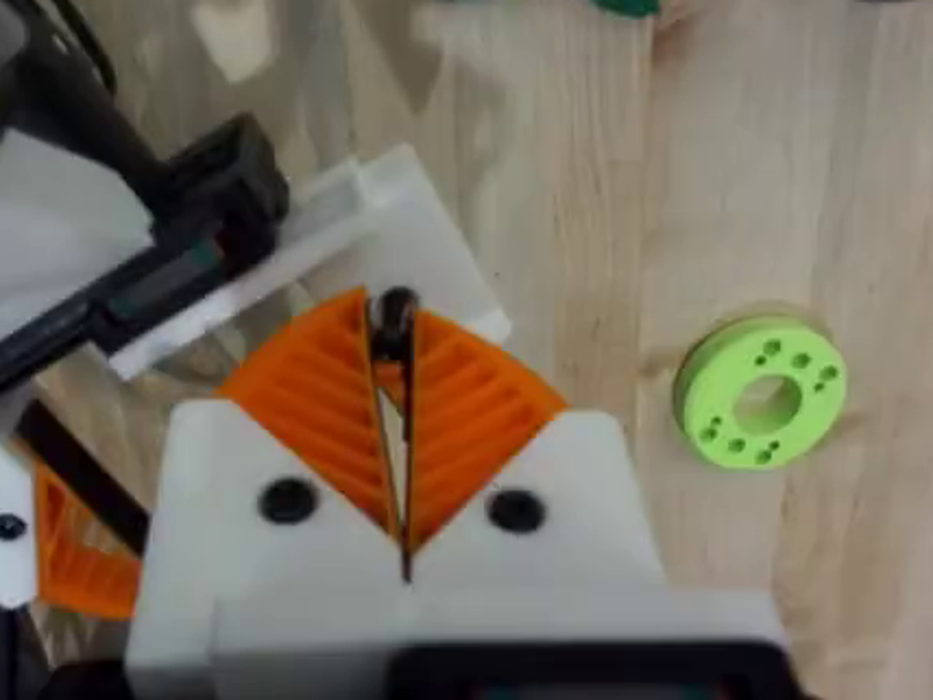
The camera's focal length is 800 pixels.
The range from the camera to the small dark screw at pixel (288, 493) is 139 millimetres.
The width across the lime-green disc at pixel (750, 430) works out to 90 millimetres.
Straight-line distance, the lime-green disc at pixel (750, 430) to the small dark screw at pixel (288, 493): 364 millimetres.
